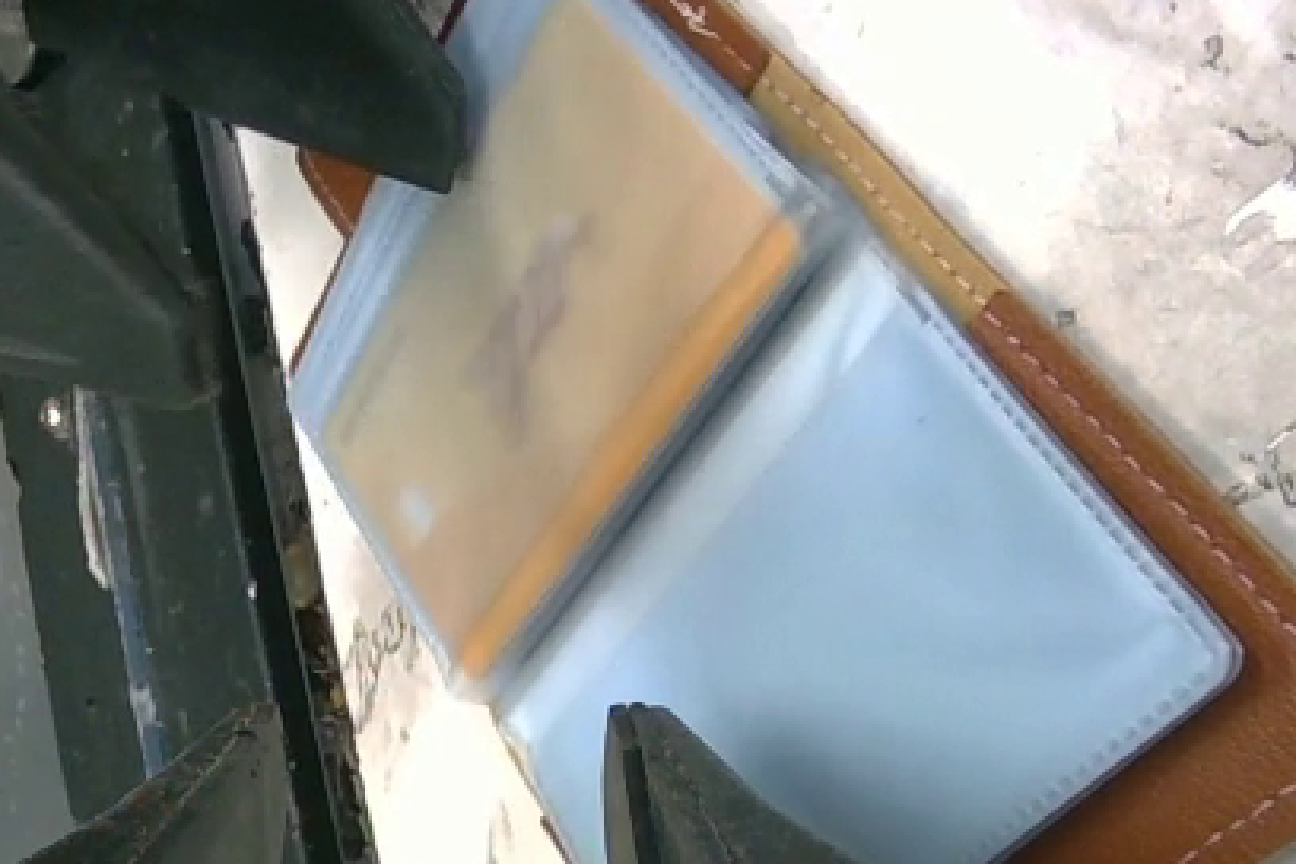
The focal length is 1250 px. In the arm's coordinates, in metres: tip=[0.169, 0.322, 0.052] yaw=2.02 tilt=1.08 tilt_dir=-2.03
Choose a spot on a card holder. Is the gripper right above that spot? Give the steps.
Card holder: pixel (881, 592)
Going straight down, the gripper lands at: (681, 688)
Offset right in the image ≈ 0.038 m
Offset up in the image ≈ 0.017 m
Image right, in the arm's axes = (cos(yaw), sin(yaw)) = (cos(2.02), sin(2.02)) = (-0.434, 0.901)
Image up, in the arm's axes = (-sin(yaw), cos(yaw)) = (-0.901, -0.434)
Move = offset right × image right + offset up × image up = 0.038 × (-0.434, 0.901) + 0.017 × (-0.901, -0.434) = (-0.032, 0.027) m
Target = tip + move = (0.169, 0.322) + (-0.032, 0.027) = (0.137, 0.349) m
Distance to move = √((-0.032)² + 0.027²) = 0.042 m
Lined up (within 0.02 m)? 0.042 ≥ 0.02, so no
